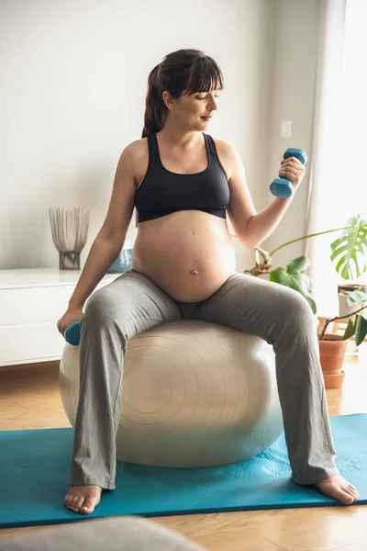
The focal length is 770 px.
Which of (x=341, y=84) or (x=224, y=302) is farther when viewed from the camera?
(x=341, y=84)

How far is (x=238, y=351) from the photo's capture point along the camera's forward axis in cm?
203

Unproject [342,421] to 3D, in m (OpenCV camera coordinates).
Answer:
(0.52, 0.48, 2.54)

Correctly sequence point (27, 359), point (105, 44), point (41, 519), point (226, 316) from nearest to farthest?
1. point (41, 519)
2. point (226, 316)
3. point (27, 359)
4. point (105, 44)

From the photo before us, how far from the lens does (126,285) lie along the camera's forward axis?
6.68 feet

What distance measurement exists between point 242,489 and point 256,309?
453 millimetres

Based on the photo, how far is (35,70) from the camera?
326cm

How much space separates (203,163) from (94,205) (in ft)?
4.54

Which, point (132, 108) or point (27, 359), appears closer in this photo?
point (27, 359)

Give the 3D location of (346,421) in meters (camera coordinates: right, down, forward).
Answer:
(0.53, 0.48, 2.54)

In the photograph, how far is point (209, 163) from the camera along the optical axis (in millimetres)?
2164

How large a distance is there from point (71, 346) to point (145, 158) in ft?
1.85

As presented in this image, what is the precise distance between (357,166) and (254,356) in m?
1.86

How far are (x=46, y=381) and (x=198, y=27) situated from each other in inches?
72.2

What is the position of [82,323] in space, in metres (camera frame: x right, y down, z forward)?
(-0.25, 0.12, 1.92)

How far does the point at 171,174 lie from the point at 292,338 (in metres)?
0.56

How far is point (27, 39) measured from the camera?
127 inches

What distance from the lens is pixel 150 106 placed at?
7.32 ft

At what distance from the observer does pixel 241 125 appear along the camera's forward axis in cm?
391

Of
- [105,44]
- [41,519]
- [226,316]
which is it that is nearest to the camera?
[41,519]

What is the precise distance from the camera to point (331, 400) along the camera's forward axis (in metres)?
2.86

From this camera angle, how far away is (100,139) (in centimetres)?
346

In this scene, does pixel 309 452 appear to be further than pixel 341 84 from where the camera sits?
No
